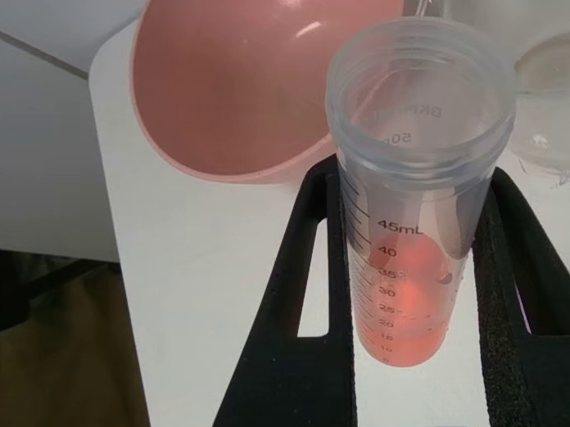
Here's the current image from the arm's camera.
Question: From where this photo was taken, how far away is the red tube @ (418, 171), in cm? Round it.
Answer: 9 cm

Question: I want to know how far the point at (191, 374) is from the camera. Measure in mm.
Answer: 325 mm

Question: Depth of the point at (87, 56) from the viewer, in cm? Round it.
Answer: 43 cm

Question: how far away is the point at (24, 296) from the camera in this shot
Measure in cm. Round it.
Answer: 106 cm

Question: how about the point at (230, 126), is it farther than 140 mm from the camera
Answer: yep

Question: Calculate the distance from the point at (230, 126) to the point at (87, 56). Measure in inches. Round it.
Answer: 7 in

